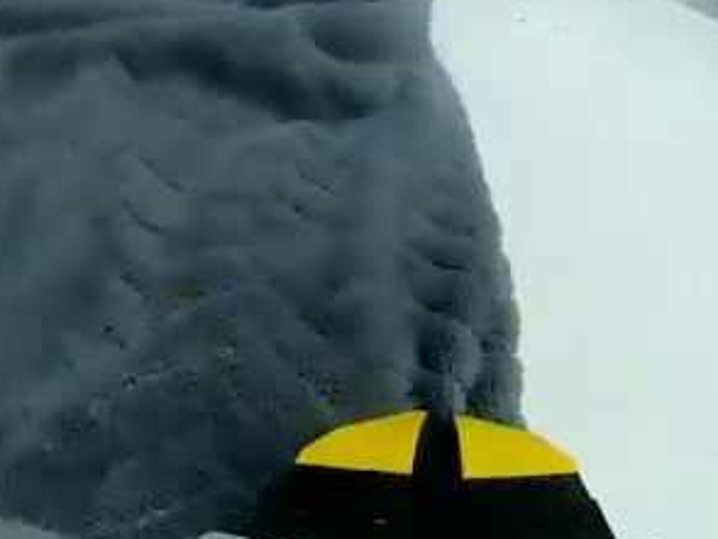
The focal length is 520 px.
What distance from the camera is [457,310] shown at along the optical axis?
138 mm

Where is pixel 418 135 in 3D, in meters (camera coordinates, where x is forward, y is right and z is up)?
(0.184, 0.022, 0.049)

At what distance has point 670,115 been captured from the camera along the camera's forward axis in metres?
0.293

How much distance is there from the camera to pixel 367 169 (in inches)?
6.64

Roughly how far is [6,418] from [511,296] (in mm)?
143

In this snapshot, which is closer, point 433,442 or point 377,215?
point 433,442

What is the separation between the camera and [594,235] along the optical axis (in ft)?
0.625

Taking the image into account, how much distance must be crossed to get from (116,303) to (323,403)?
0.196 feet

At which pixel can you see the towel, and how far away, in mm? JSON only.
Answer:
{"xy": [150, 208], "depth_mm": 148}

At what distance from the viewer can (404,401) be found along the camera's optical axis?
119 mm

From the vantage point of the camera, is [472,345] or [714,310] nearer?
[472,345]

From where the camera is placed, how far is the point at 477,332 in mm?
135

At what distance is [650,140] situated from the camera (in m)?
0.261

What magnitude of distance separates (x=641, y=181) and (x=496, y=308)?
13.9 centimetres

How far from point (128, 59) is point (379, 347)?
6.60 inches

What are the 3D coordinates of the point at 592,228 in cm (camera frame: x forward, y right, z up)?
(19.3, 9.4, 1.5)

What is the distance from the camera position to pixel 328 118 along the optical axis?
7.38 inches

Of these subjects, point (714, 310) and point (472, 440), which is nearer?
point (472, 440)
